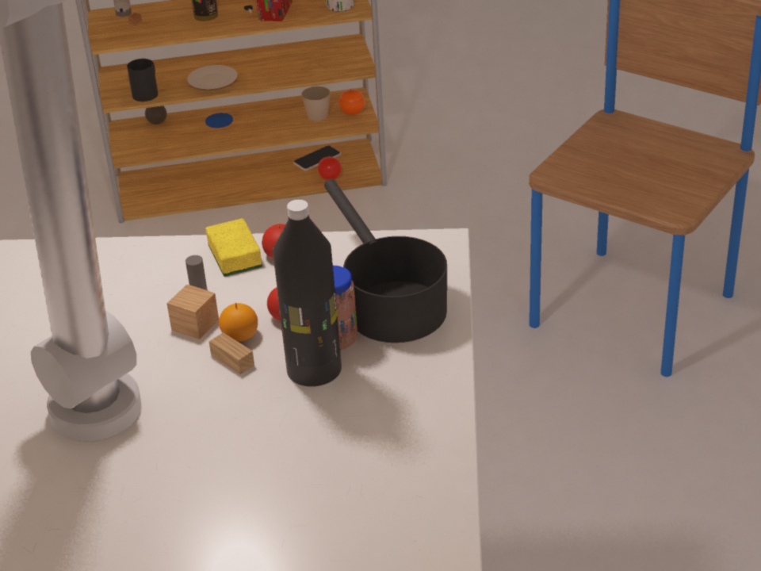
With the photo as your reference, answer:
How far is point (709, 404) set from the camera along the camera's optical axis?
3438 millimetres

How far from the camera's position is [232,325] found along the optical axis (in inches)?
88.97

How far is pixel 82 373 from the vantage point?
6.727 ft

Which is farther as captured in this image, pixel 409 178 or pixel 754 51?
pixel 409 178

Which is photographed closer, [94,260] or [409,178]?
[94,260]

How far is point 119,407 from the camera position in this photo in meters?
2.128

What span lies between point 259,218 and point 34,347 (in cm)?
214.5

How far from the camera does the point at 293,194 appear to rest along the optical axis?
168.10 inches

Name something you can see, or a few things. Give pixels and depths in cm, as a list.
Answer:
- block (231, 353): 222.7 cm
- sponge (234, 247): 244.6 cm

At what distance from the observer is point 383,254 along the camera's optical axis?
2.367 m

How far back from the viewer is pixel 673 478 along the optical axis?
10.631ft

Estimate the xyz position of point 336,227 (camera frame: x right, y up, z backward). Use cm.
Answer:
(-13.0, 17.2, -413.4)

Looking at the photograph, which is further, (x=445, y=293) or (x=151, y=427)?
(x=445, y=293)

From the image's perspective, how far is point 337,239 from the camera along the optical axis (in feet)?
8.265

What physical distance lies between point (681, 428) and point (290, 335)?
59.82 inches

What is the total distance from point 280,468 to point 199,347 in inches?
12.75

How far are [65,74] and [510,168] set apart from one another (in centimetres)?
270.0

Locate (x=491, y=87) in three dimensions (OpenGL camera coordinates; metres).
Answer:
(0.378, 0.671, -4.761)
